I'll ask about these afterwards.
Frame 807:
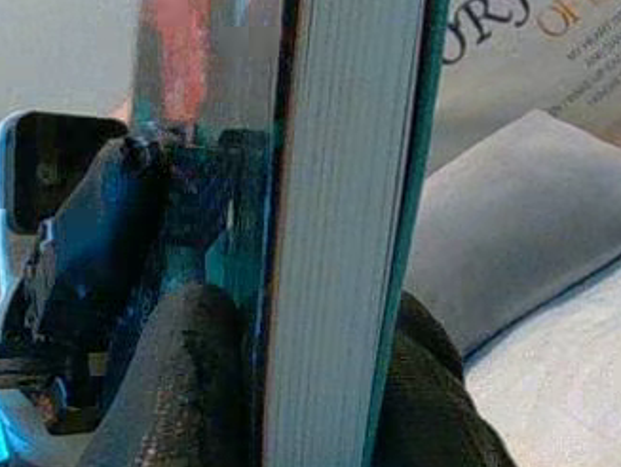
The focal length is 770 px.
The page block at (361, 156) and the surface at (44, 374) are 16.8 centimeters apart.
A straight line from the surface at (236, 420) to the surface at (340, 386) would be 1.0 centimeters long.
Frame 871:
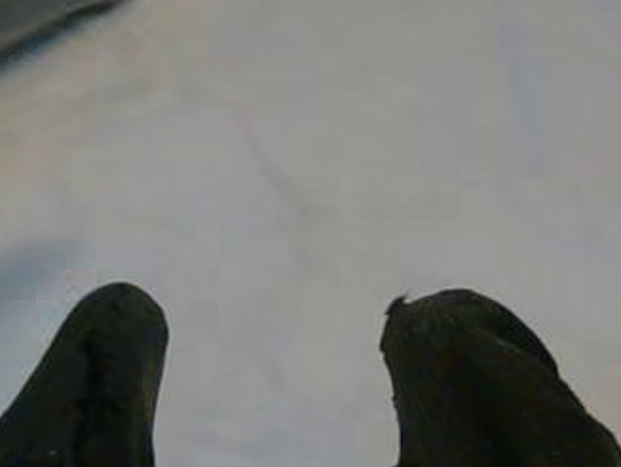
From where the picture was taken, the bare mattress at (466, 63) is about 46.7 centimeters away.
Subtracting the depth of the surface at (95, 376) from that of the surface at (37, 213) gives 31.5 centimeters.
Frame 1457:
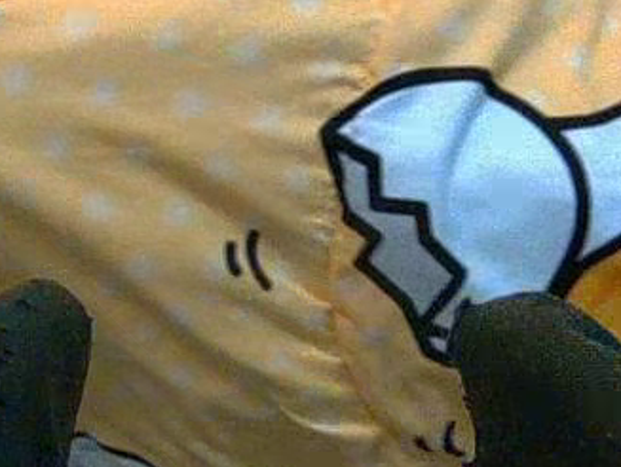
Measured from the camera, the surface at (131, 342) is 34.5 centimeters away.
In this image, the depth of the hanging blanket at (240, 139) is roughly 28.8 centimeters.
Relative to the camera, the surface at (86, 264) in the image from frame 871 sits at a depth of 36.3 centimeters.
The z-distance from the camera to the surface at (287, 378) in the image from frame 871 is 31.2 centimeters.
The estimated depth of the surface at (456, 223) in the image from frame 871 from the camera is 36.8 centimeters.
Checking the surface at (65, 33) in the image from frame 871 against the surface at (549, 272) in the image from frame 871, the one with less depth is the surface at (549, 272) in the image from frame 871.
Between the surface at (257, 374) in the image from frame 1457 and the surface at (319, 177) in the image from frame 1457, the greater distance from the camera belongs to the surface at (257, 374) in the image from frame 1457.
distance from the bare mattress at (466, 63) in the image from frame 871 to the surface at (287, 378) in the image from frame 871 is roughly 24.2 centimeters
